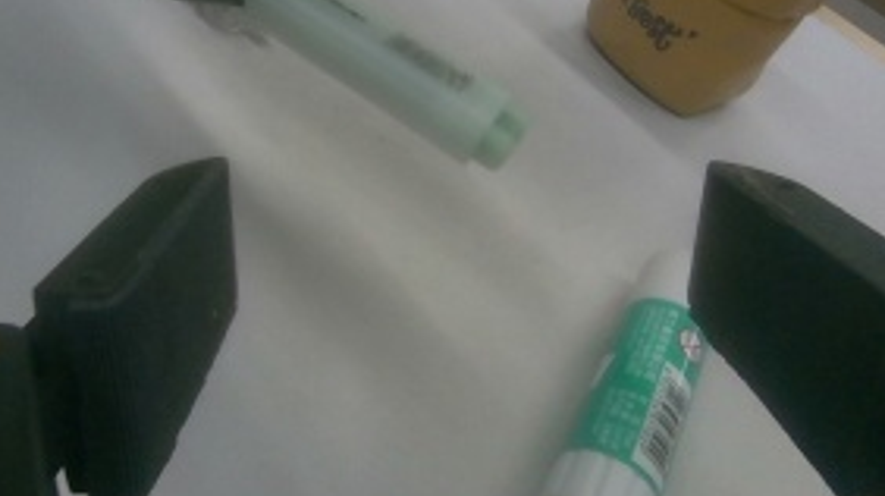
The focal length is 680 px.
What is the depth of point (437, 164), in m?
0.248
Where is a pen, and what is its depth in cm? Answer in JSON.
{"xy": [450, 105], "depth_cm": 16.2}
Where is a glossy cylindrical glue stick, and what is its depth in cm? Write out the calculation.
Location: (604, 491)
Endpoints: (595, 385), (684, 415)
Span in the image = sqrt((684 - 595)^2 + (415 - 385)^2) = 94 px
Real span: about 2.3 cm
Distance = focal length * real span / span in the image = 680 * 2.3 / 94 = 16.6 cm
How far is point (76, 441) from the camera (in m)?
0.067
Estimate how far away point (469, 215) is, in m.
0.235
